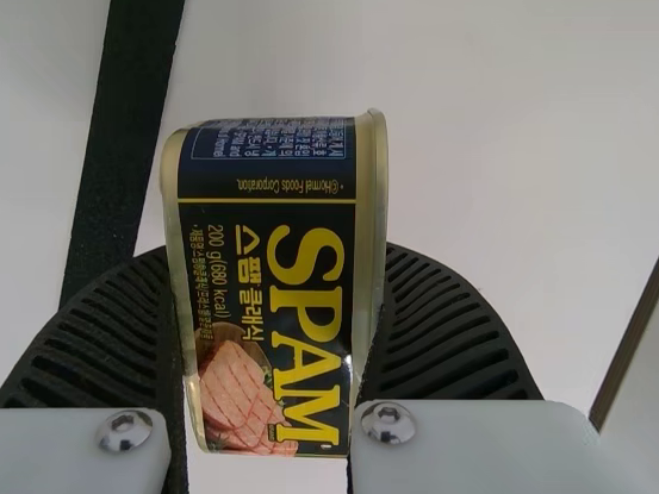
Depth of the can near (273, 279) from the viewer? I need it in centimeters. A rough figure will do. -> 10 centimeters
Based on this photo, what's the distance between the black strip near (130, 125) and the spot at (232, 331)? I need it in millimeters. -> 115 millimeters
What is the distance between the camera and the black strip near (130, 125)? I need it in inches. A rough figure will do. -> 7 inches
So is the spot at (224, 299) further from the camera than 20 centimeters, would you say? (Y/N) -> N
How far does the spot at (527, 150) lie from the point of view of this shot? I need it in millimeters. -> 234 millimeters
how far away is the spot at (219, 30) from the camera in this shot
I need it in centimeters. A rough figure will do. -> 18 centimeters
